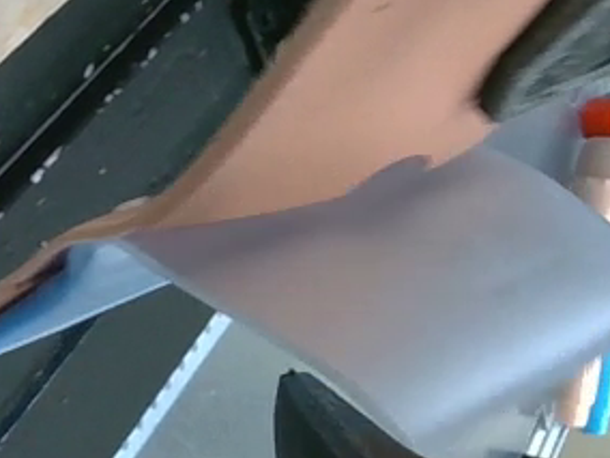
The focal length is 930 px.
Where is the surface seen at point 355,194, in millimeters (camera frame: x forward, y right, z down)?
(161, 8, -6)

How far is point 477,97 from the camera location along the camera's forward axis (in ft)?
0.532

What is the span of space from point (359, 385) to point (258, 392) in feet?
1.079

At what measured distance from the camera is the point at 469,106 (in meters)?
0.164

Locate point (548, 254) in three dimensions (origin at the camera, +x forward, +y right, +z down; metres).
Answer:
(0.168, 0.040, 0.005)

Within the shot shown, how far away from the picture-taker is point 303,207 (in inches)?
6.03

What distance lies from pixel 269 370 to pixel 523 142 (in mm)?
333

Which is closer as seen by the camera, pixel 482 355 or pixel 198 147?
pixel 482 355

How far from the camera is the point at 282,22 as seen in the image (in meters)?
0.426

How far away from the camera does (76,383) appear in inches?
13.41

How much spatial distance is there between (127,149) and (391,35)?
0.252 meters

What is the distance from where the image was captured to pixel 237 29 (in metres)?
0.412

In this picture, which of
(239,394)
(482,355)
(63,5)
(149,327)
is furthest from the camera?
(239,394)

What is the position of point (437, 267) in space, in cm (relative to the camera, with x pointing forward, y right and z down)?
(15.5, 2.0, 0.6)

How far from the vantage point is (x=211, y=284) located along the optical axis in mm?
133

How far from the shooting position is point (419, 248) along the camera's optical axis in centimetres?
15.7

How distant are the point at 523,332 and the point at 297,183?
1.64 inches

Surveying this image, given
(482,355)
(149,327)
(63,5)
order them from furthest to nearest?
1. (149,327)
2. (63,5)
3. (482,355)

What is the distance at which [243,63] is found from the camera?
1.374ft

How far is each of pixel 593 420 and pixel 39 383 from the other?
0.644 metres

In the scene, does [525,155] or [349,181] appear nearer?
[349,181]

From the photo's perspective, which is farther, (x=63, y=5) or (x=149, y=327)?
(x=149, y=327)

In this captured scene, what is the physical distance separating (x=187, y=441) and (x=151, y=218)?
0.953ft
